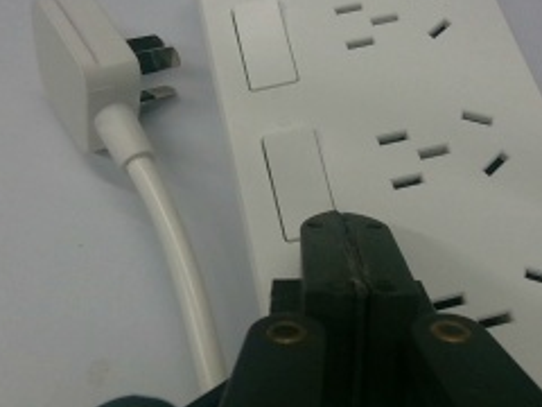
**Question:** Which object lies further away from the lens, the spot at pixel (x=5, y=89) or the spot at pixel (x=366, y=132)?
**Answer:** Of the spot at pixel (x=5, y=89) and the spot at pixel (x=366, y=132), the camera is farther from the spot at pixel (x=5, y=89).

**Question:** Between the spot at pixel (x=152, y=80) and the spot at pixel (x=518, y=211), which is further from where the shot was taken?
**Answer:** Of the spot at pixel (x=518, y=211) and the spot at pixel (x=152, y=80), the one sitting further away is the spot at pixel (x=152, y=80).

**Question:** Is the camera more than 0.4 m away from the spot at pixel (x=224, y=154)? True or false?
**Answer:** False.

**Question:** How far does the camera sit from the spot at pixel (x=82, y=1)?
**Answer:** The distance between the lens and the spot at pixel (x=82, y=1) is 0.143 m.

